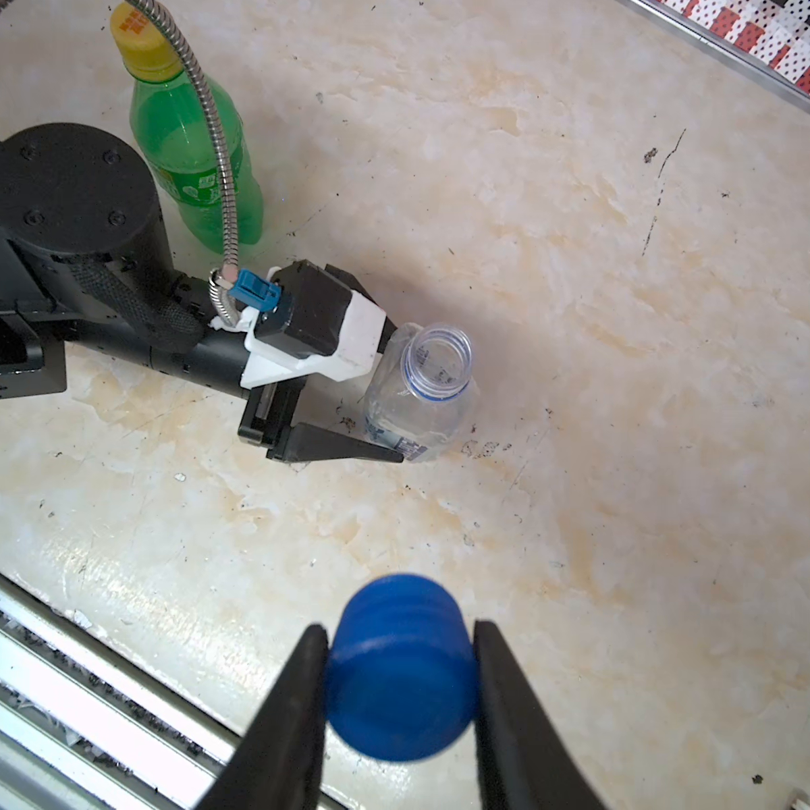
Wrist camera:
I'm curious how wide the blue cap near (404, 667) is.
Answer: approximately 2.7 centimeters
Which has the larger distance to the camera, the yellow cap near (152, 63) or the blue cap near (404, 667)?
Answer: the yellow cap
The yellow cap near (152, 63) from the blue cap near (404, 667), distance?
Answer: approximately 27.9 centimeters
